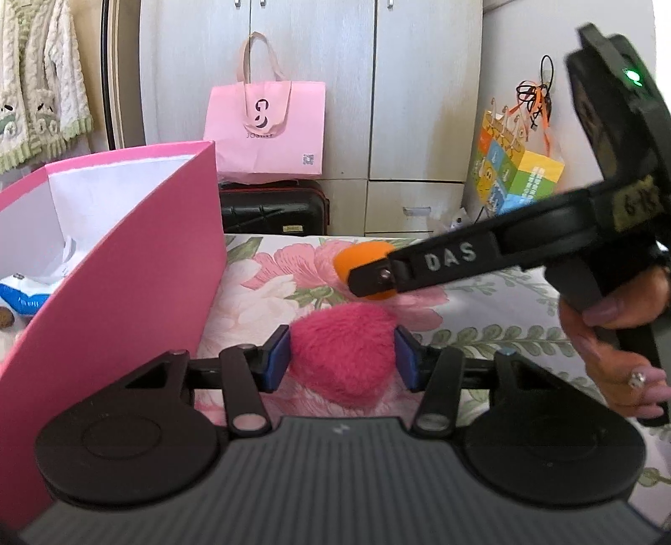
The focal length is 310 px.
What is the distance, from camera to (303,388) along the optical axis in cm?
16.7

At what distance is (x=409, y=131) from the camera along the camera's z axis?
34.50 inches

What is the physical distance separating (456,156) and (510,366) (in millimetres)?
984

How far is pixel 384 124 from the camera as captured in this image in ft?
2.816

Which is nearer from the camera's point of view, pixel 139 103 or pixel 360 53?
pixel 360 53

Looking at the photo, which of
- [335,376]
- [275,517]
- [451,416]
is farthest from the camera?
[335,376]

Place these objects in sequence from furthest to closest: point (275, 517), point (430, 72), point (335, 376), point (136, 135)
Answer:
point (136, 135)
point (430, 72)
point (335, 376)
point (275, 517)

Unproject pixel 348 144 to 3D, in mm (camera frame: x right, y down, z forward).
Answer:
(26, -337, 881)

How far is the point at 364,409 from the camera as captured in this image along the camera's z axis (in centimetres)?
15.5

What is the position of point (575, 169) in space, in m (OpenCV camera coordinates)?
(0.466, -0.177, 0.471)

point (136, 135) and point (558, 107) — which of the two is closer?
point (558, 107)

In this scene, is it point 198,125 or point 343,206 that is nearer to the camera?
point 198,125

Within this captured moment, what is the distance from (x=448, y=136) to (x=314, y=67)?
459 mm

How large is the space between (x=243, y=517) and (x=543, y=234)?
0.311 feet

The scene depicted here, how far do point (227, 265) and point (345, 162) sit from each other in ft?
2.352

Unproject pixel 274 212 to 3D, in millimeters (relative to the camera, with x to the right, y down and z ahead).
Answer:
(-155, -111, 728)

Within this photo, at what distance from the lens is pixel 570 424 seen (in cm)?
4.9

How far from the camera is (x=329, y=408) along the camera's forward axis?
6.16 inches

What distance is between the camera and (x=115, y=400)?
0.056 m

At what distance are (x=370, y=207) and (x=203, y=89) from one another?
64.0cm

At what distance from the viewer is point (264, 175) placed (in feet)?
2.443

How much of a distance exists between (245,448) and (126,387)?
42mm

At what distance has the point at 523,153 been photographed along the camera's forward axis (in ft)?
1.633
